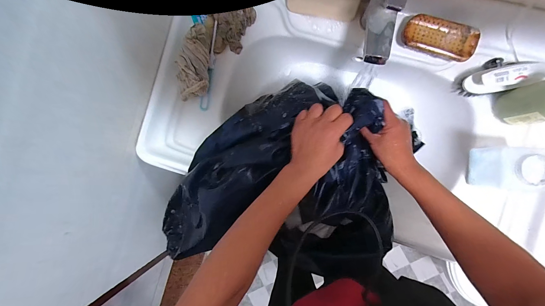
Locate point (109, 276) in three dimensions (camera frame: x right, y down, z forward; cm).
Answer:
(-38.8, 29.4, 58.0)

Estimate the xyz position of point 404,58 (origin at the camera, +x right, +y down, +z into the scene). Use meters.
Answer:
(0.272, -0.195, 0.501)

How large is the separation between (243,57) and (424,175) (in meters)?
0.441

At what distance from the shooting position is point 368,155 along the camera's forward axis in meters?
0.441

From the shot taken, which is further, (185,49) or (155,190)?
(155,190)

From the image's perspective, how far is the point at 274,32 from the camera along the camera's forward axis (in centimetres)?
55.3

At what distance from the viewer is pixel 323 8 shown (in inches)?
19.35

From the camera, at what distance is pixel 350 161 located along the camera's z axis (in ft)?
1.380

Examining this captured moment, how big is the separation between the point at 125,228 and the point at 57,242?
7.06 inches

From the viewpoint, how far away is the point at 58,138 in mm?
360

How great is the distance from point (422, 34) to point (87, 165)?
66.1cm

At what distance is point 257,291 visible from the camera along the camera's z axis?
4.364 ft

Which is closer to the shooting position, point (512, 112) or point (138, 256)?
point (512, 112)

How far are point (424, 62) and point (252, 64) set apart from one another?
370 mm

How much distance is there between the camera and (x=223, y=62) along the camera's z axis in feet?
1.815

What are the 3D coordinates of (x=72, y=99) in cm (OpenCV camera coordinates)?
(-29.4, -7.9, 35.8)

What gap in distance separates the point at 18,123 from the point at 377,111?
49.6 cm

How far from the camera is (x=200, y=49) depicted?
506 mm

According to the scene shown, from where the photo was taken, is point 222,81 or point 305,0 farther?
point 222,81

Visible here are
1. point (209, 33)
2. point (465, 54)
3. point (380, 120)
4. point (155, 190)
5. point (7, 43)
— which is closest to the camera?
point (7, 43)

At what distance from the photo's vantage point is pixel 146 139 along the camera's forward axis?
53.1 cm

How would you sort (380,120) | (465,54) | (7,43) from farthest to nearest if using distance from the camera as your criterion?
(465,54), (380,120), (7,43)

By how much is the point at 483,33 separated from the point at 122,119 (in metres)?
0.722
